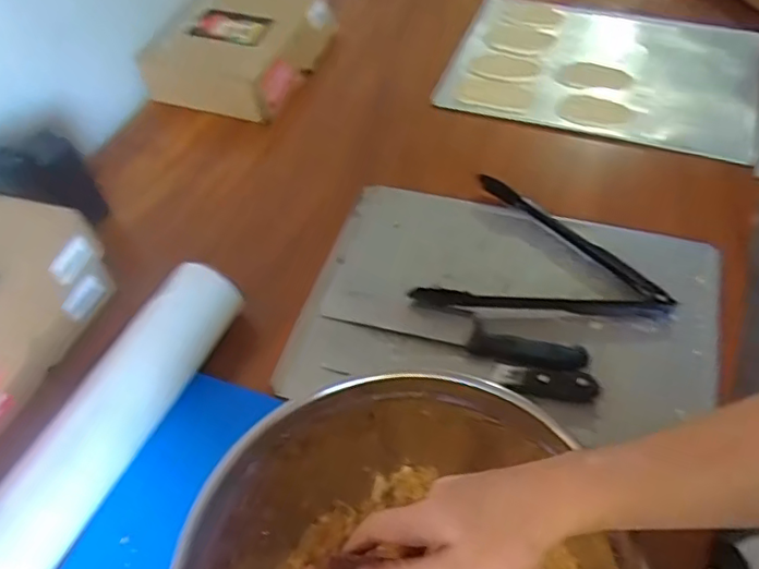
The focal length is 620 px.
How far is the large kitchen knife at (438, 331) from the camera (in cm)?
70.4
